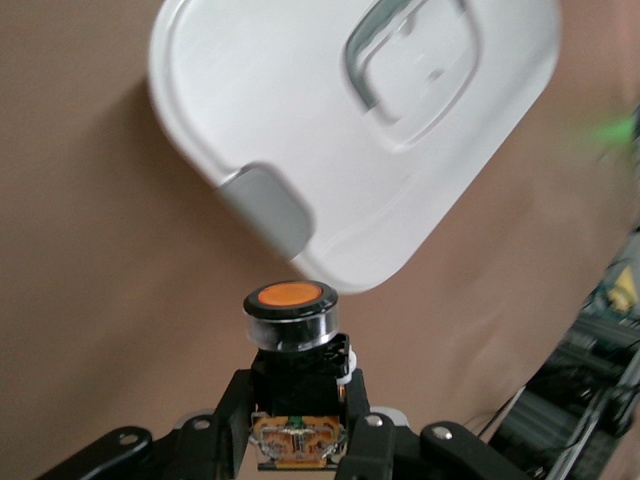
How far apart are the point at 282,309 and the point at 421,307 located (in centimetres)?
46.4

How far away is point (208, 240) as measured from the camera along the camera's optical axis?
384mm

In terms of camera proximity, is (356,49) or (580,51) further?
(580,51)

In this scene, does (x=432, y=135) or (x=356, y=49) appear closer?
(x=356, y=49)

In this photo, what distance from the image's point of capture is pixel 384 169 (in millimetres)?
288

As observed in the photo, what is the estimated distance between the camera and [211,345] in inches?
16.05

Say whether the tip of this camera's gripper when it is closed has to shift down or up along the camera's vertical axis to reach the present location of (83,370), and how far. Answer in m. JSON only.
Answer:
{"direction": "down", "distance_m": 0.052}

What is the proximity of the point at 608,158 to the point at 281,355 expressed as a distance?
2.895ft

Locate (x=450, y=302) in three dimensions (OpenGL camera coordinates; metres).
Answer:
(0.197, -0.090, -0.597)

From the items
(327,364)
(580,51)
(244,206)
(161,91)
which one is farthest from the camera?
(580,51)

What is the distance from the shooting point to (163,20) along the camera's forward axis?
7.78 inches

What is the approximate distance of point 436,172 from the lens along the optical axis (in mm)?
316

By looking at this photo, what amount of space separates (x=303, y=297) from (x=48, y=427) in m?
0.341

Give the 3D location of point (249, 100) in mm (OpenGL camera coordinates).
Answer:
(-43, 85, -227)

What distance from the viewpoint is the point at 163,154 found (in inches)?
13.65

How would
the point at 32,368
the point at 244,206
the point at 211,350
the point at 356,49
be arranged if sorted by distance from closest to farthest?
the point at 244,206, the point at 356,49, the point at 32,368, the point at 211,350

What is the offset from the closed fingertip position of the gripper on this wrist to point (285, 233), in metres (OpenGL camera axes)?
(-0.014, 0.069, -0.090)

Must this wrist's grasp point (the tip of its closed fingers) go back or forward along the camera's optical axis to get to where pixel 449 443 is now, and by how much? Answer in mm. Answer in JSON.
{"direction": "back", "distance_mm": 61}

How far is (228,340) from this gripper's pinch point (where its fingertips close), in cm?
27.2

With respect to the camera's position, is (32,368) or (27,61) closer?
(27,61)

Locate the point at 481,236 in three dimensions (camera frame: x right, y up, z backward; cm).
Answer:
(24.7, 1.2, -60.4)

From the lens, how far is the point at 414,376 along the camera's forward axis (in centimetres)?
58.9

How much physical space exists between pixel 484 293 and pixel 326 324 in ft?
1.873

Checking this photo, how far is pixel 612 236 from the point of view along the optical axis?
845 millimetres

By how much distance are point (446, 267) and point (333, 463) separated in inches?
18.79

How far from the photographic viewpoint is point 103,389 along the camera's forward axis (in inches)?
14.18

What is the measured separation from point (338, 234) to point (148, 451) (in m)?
0.192
